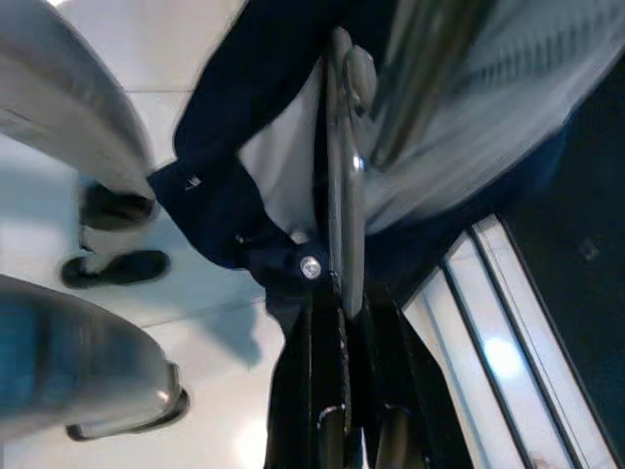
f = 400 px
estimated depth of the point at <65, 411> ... 250 mm
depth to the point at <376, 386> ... 66 mm
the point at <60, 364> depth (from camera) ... 232 mm
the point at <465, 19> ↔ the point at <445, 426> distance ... 64 mm
